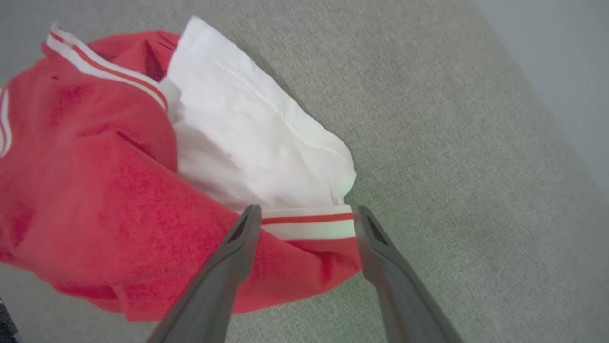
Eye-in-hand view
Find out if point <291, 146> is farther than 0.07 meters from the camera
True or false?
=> True
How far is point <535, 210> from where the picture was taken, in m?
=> Depth: 0.142 meters.
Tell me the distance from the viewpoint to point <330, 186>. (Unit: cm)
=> It's about 15.0 centimeters away.
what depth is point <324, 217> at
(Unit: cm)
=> Approximately 13.7 centimeters.
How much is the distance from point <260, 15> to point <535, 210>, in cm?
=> That's roughly 23.6 centimeters.
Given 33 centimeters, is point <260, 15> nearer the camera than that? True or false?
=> True
